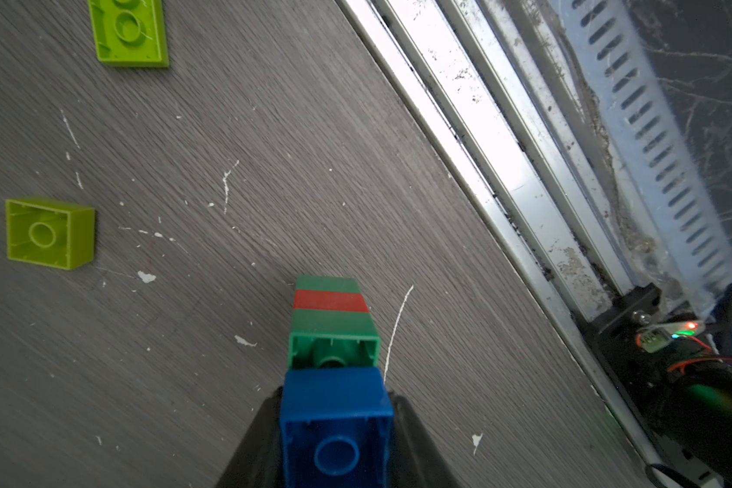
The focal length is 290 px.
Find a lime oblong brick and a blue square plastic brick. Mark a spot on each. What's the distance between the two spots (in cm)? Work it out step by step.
Lime oblong brick: at (49, 226), depth ≈ 15.9 cm
Blue square plastic brick: at (336, 413), depth ≈ 7.9 cm
Offset in the image plane ≈ 16.5 cm
Depth offset = 15.9 - 7.9 = 8.0 cm
Straight-line distance = √(offset in the image plane² + depth offset²) = √(16.5² + 8.0²) = 18.3 cm
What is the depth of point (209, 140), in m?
0.17
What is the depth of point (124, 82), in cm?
16.5
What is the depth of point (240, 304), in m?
0.20
